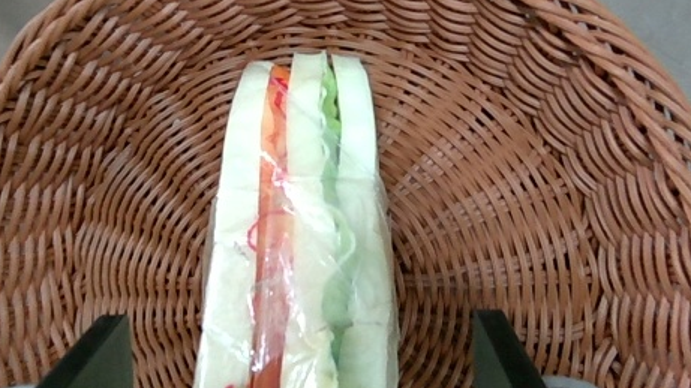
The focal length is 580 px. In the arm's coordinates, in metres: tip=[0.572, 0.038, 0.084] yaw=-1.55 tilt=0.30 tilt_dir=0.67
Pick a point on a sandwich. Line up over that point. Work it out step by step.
Sandwich: pixel (296, 247)
Spot straight below the gripper: (298, 293)
Offset right in the picture ≈ 0.000 m
Offset up in the picture ≈ 0.013 m
Picture right, in the arm's axes = (cos(yaw), sin(yaw)) = (cos(-1.55), sin(-1.55)) = (0.021, -1.000)
Picture up, in the arm's axes = (-sin(yaw), cos(yaw)) = (1.000, 0.021)
Move = offset right × picture right + offset up × picture up = 0.000 × (0.021, -1.000) + 0.013 × (1.000, 0.021) = (0.013, 0.000) m
New position = tip + move = (0.572, 0.038) + (0.013, 0.000) = (0.585, 0.038) m
Distance to move = √(0.013² + 0.000²) = 0.013 m
Lined up to begin with (within 0.02 m)? 0.013 < 0.02, so yes
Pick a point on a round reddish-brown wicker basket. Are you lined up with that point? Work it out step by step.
Round reddish-brown wicker basket: pixel (547, 114)
Spot straight below the gripper: (298, 293)
Offset right in the picture ≈ 0.080 m
Offset up in the picture ≈ 0.052 m
Picture right, in the arm's axes = (cos(yaw), sin(yaw)) = (cos(-1.55), sin(-1.55)) = (0.021, -1.000)
Picture up, in the arm's axes = (-sin(yaw), cos(yaw)) = (1.000, 0.021)
Move = offset right × picture right + offset up × picture up = 0.080 × (0.021, -1.000) + 0.052 × (1.000, 0.021) = (0.054, -0.079) m
New position = tip + move = (0.572, 0.038) + (0.054, -0.079) = (0.626, -0.041) m
Distance to move = √(0.054² + (-0.079)²) = 0.096 m
Lined up (within 0.02 m)? 0.096 ≥ 0.02, so no
